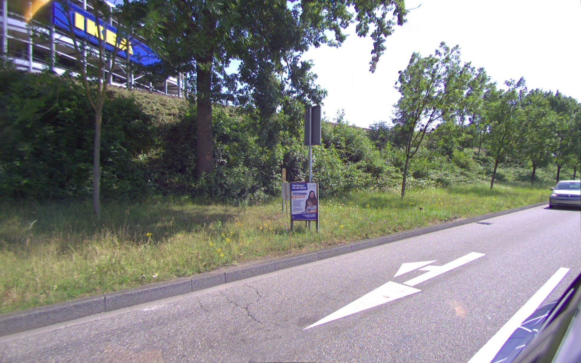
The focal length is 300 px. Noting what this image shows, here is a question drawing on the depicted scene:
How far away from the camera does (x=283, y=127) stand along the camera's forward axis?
873cm

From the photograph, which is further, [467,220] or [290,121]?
[467,220]

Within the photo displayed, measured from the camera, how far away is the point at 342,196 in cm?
1421

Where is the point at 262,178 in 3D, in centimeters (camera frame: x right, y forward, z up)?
(-114, 1396, 0)

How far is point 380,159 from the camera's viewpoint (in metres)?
19.6

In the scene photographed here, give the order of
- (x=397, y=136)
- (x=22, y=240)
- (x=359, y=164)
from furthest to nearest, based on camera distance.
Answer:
(x=397, y=136), (x=359, y=164), (x=22, y=240)

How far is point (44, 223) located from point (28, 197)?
194 cm

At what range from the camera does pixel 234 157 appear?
551 inches

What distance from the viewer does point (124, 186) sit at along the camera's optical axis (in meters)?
9.35

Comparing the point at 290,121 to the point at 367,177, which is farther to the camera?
the point at 367,177

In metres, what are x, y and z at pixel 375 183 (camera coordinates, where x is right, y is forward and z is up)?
(5.45, 18.52, -0.30)

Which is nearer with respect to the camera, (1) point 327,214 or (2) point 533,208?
(1) point 327,214

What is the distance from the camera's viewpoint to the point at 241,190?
42.5ft

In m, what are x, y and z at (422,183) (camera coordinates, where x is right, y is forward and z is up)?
(9.36, 20.71, -0.38)

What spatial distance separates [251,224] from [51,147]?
23.8 ft

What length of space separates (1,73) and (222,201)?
24.2 feet

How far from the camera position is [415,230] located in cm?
787

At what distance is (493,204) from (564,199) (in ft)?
16.6

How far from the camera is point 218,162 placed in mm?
14072

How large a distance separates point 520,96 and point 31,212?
29.3 meters

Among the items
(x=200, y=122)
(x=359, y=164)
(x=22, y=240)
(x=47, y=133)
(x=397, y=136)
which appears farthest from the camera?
(x=397, y=136)

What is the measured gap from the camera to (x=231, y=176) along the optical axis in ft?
42.2

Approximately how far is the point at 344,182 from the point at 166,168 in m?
9.16
